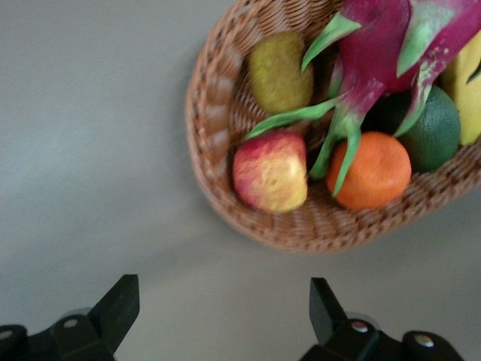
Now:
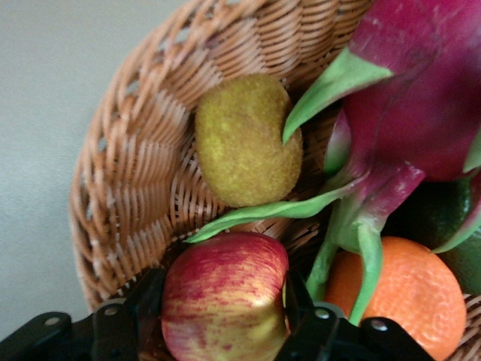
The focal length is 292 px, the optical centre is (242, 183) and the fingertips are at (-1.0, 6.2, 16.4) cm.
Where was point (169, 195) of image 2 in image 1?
[229, 114]
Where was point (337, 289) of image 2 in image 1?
[335, 164]
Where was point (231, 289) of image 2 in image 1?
[276, 151]
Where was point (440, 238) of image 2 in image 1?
[397, 127]
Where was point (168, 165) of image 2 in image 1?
[230, 94]
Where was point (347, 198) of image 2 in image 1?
[341, 105]
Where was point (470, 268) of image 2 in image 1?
[417, 147]
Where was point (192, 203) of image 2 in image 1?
[243, 120]
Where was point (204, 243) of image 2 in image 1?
[257, 136]
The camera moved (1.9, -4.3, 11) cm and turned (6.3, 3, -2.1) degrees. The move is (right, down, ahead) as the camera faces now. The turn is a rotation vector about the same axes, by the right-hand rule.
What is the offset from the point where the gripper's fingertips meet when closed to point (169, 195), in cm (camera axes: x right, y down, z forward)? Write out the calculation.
In image 1: (229, 114)
Lens distortion: small
Corrected for the turn = (229, 114) rotated by (-6.3, -3, 2.1) degrees = (216, 146)
Shift in y = 146 - 195 = -49 px
Pixels from centre = 146 - 183 = -37 px
Depth = (focal length * move down - pixels from centre * move ahead) / shift = (292 * (-4.3) - (-37) * 11) / (-49) = (-1255.6 - (-407)) / (-49) = -848.6 / (-49) = 17.3 cm
Right of the camera = (x - centre x) * depth / focal length = (169 - 242) * 17.3 / 292 = -4.3 cm
Down from the camera = (y - centre y) * depth / focal length = (195 - 183) * 17.3 / 292 = 0.7 cm
Offset = (right, down, depth) - fingertips = (-4.3, 0.7, 17.3) - (-1.0, 6.2, 16.4) = (-3.3, -5.5, 0.9) cm
If I closed now, would that point be between the fingertips? no
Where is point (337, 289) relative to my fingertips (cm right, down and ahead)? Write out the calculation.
In image 1: (335, 164)
Lens distortion: small
Corrected for the turn = (335, 164) rotated by (-6.3, -3, 2.1) degrees = (318, 199)
Shift in y = 199 - 289 = -90 px
Pixels from centre = 199 - 183 = 16 px
Depth = (focal length * move down - pixels from centre * move ahead) / shift = (292 * (-4.3) - 16 * 11) / (-90) = (-1255.6 - 176) / (-90) = -1431.6 / (-90) = 15.9 cm
Right of the camera = (x - centre x) * depth / focal length = (337 - 242) * 15.9 / 292 = 5.2 cm
Down from the camera = (y - centre y) * depth / focal length = (289 - 183) * 15.9 / 292 = 5.8 cm
Offset = (right, down, depth) - fingertips = (5.2, 5.8, 15.9) - (-1.0, 6.2, 16.4) = (6.2, -0.4, -0.5) cm
If I closed now, would that point be between the fingertips? no
